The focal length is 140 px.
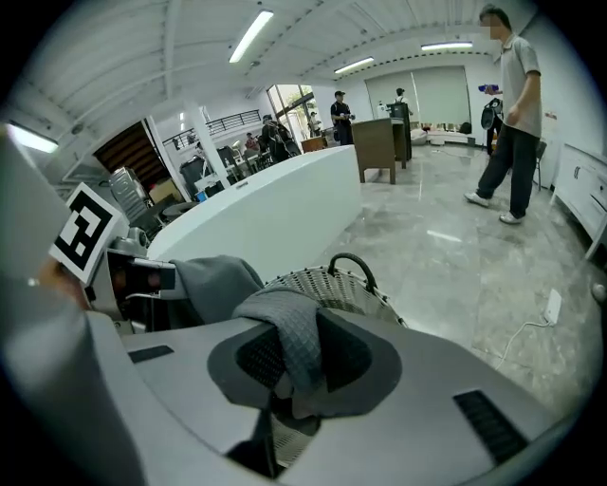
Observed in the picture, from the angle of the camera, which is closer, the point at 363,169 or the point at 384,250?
the point at 384,250

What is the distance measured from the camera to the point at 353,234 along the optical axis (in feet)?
3.290

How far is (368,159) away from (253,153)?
10.594 ft

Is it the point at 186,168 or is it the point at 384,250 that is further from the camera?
the point at 186,168

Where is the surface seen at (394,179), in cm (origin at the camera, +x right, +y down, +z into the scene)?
(102.6, -67.7, 143.7)

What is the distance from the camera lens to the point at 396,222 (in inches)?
37.83

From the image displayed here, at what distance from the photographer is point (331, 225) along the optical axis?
3.111 ft

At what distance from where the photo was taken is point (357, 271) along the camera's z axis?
2.470 ft

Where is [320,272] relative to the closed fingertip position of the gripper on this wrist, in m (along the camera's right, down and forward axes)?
(0.053, 0.051, 0.322)

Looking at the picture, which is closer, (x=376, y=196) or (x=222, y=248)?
(x=222, y=248)

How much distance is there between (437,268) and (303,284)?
0.708 meters

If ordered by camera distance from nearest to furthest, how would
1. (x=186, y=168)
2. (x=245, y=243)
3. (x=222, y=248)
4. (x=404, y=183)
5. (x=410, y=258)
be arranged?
(x=222, y=248)
(x=245, y=243)
(x=410, y=258)
(x=404, y=183)
(x=186, y=168)

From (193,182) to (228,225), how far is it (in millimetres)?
3381

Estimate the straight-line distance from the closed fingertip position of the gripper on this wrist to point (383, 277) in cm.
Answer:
71.0

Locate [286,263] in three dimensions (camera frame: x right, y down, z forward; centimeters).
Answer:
(-9.6, 13.2, 75.5)

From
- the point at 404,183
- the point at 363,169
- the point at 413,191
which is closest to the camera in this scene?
the point at 413,191

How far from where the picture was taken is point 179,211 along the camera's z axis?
1291mm

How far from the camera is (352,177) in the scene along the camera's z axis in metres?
1.006

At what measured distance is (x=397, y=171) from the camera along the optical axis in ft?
5.855

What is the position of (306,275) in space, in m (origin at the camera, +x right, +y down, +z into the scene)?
(0.006, 0.116, 0.440)

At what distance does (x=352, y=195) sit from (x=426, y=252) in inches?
25.50

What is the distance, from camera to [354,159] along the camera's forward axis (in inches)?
38.39

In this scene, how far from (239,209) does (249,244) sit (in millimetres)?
152

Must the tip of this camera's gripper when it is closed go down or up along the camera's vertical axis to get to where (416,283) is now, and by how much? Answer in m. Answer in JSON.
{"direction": "down", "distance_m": 0.163}

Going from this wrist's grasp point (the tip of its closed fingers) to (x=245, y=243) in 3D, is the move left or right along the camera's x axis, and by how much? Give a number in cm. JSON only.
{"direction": "left", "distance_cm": 23.8}

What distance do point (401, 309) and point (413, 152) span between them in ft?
12.230

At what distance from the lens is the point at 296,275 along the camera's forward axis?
0.437 m
